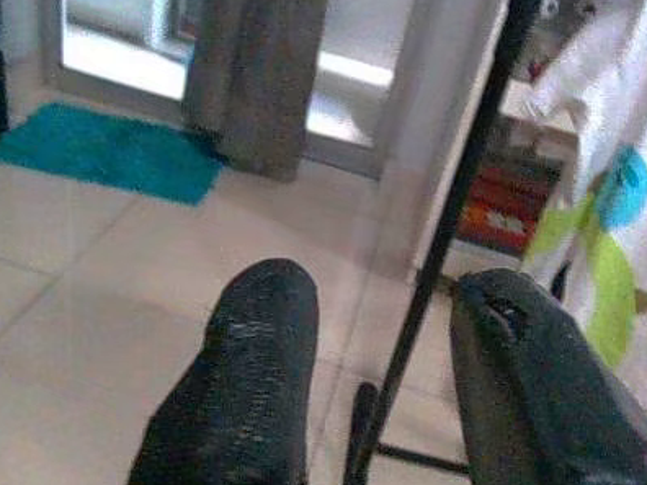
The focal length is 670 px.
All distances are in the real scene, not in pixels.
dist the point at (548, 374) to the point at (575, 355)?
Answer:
0.2 inches
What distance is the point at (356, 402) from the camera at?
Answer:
42.6 inches
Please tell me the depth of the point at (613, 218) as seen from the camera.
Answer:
27.5 inches
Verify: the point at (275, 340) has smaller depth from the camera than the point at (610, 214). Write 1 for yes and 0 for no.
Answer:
1
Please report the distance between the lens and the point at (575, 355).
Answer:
2.8 inches
